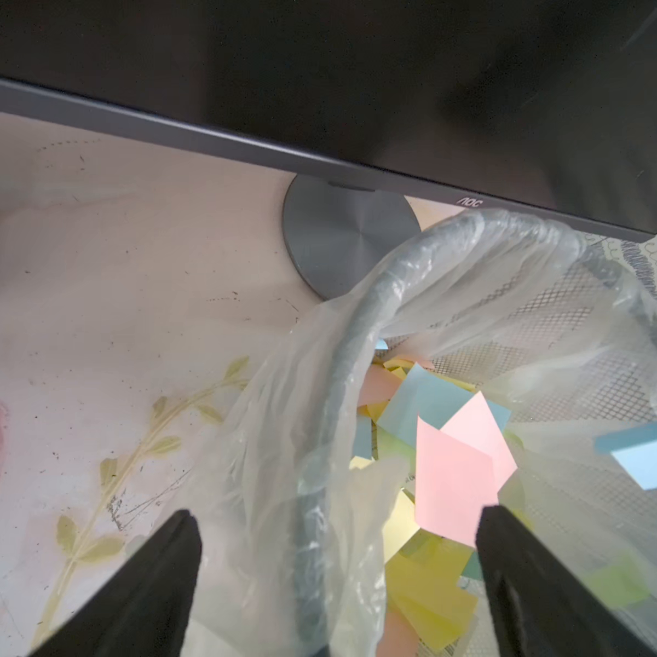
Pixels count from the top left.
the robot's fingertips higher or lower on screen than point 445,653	Higher
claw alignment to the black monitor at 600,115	Right by 16.3 cm and up by 9.1 cm
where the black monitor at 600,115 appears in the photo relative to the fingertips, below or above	Above
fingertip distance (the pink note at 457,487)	13.4 cm
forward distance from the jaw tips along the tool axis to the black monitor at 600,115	19.7 cm
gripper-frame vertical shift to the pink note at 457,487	Down by 8.3 cm
